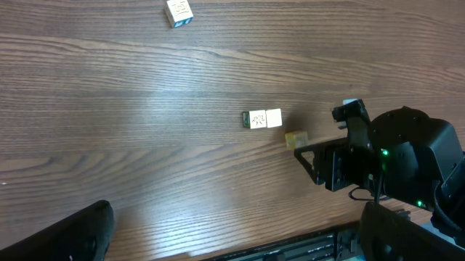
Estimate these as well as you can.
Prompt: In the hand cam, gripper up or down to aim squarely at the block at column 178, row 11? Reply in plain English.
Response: The answer is up.

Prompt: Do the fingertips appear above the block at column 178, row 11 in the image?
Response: No.

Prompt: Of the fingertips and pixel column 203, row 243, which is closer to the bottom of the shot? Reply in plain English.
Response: Pixel column 203, row 243 is nearer the bottom of the shot than the fingertips.

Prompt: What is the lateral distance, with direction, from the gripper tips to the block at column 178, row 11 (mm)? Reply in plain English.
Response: From here, 79 millimetres to the left.

